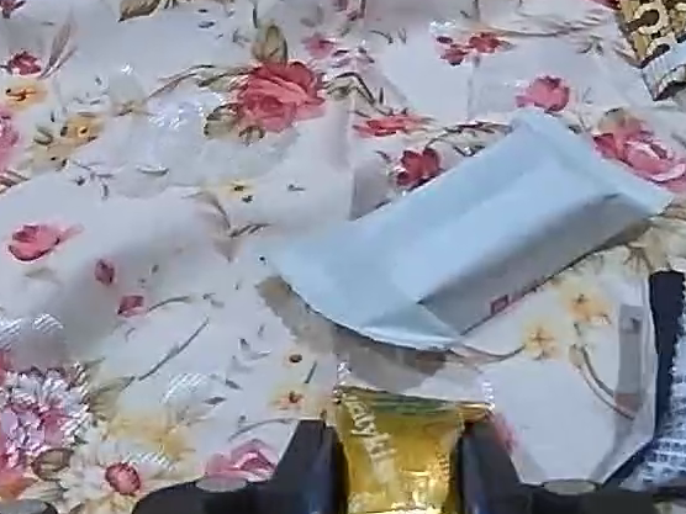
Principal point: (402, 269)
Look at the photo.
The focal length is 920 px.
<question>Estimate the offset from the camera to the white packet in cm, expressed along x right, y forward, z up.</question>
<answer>(1.5, 18.1, 0.0)</answer>
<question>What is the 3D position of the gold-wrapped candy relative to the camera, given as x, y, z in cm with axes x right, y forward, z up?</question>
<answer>(-0.1, 13.7, -3.8)</answer>
